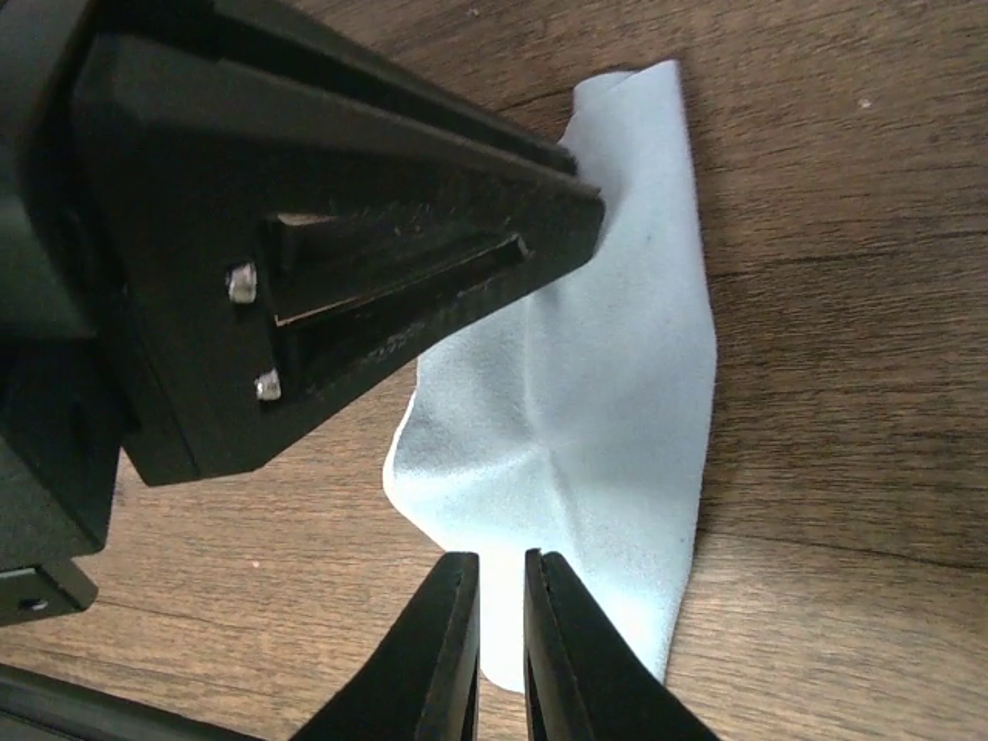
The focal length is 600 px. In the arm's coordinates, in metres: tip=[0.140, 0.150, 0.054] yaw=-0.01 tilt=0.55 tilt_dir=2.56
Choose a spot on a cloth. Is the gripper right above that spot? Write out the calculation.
Cloth: pixel (553, 431)
Going straight down, the gripper lands at: (580, 510)
Gap right in the image ≈ -0.006 m
Gap up in the image ≈ 0.016 m
Image right, in the arm's axes = (cos(yaw), sin(yaw)) = (cos(-0.01), sin(-0.01)) = (1.000, -0.010)
Image up, in the arm's axes = (-sin(yaw), cos(yaw)) = (0.010, 1.000)
Move = gap right × image right + gap up × image up = -0.006 × (1.000, -0.010) + 0.016 × (0.010, 1.000) = (-0.006, 0.016) m
New position = tip + move = (0.140, 0.150) + (-0.006, 0.016) = (0.134, 0.166) m
Length of the move = √((-0.006)² + 0.016²) = 0.017 m
Lined up (within 0.02 m)? 0.017 < 0.02, so yes
